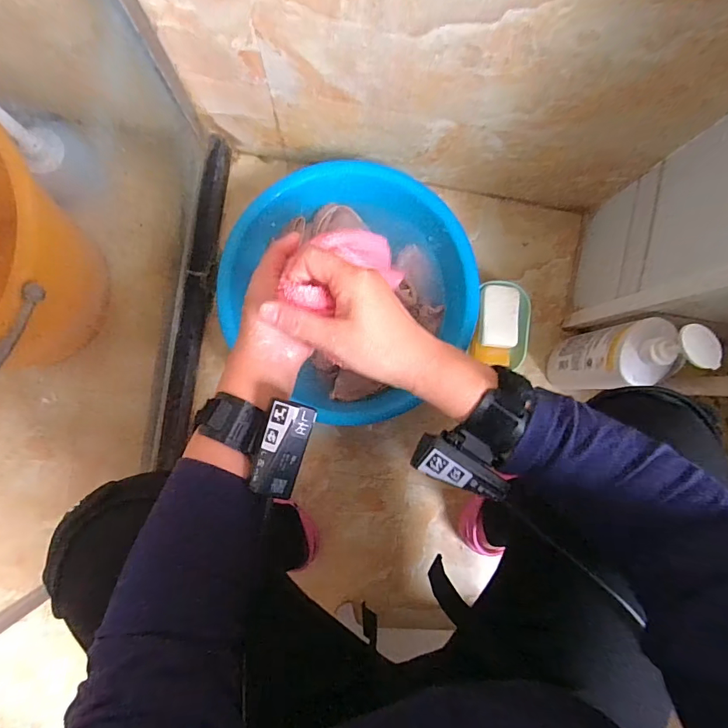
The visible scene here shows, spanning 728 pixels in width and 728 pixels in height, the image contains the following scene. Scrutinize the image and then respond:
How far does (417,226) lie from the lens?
28.01 inches

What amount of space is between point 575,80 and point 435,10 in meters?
0.18

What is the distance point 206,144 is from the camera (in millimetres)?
723

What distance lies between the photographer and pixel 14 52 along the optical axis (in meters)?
0.60

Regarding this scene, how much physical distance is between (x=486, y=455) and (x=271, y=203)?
524mm

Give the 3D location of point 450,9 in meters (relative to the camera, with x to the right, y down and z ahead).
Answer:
(0.079, -0.330, 0.454)

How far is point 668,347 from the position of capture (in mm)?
564

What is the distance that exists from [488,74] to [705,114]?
25.5 centimetres

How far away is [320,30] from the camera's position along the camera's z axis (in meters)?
0.50

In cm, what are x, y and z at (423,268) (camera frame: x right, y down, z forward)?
(9.2, -14.7, 72.9)

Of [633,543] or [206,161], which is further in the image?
[206,161]

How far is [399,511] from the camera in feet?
2.53

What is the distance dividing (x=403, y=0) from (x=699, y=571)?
0.53m

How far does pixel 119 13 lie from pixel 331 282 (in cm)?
41.0

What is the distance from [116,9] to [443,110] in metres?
0.38

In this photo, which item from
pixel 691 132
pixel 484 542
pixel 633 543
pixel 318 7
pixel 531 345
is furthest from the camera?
pixel 531 345

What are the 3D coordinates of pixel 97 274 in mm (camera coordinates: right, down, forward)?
(-415, -134, 681)

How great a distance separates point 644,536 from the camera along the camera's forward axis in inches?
11.22

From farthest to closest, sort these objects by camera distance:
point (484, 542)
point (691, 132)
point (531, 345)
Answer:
point (531, 345) → point (484, 542) → point (691, 132)

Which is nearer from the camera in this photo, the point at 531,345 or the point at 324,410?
the point at 324,410

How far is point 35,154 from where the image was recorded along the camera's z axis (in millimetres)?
681

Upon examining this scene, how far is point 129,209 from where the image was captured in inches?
30.19

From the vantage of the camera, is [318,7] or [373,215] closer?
[318,7]
